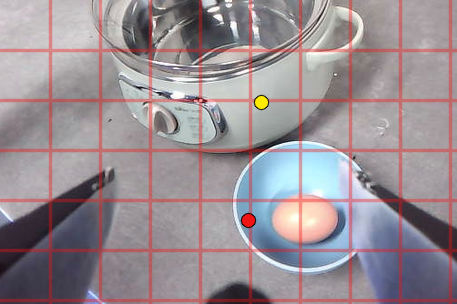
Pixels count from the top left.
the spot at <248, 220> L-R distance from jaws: 1.5 cm to the right
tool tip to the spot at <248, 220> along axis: 18.9 cm
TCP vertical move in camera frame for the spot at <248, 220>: down
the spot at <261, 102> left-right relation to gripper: right
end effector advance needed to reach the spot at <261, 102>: 23.6 cm
